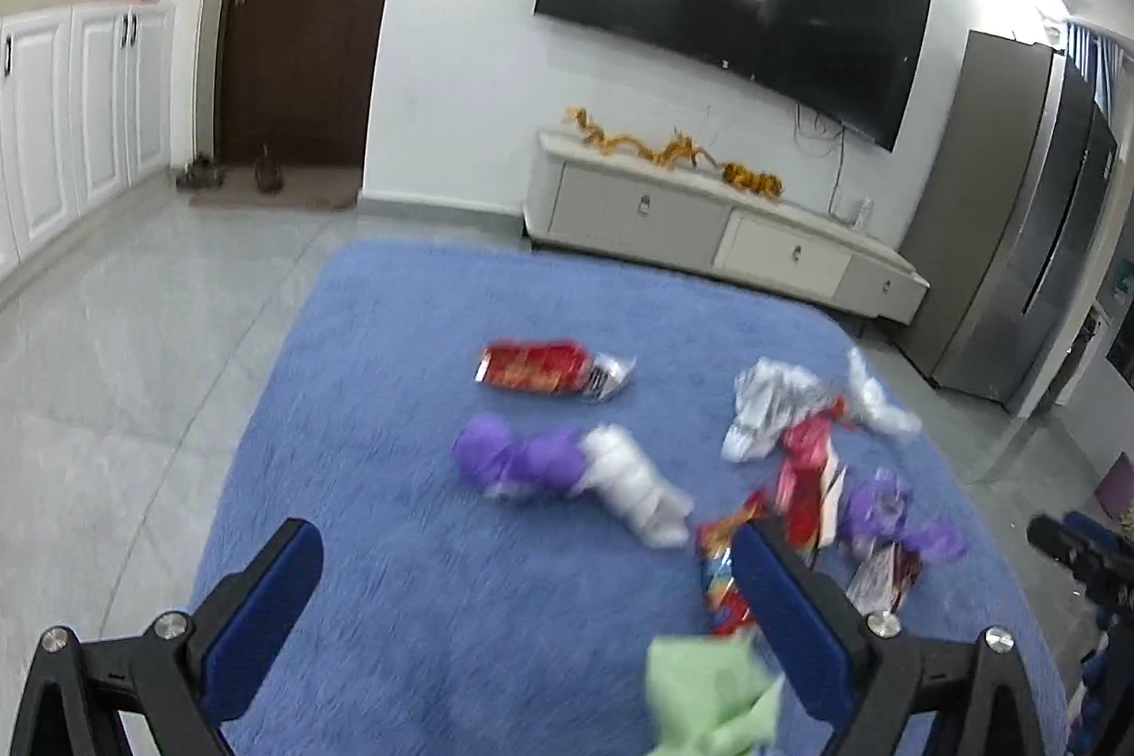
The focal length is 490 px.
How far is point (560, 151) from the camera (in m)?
1.31
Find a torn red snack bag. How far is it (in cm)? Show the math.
Pixel: (550, 368)
Edge pixels: (482, 357), (629, 375)
Size in pixels = √((629 − 482)² + (375 − 357)²) = 148 px
Actual size ≈ 10.1 cm
Depth = focal length × actual size / size in pixels = 490 × 10.1 / 148 = 33.4 cm
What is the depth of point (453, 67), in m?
1.36
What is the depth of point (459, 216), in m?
1.70
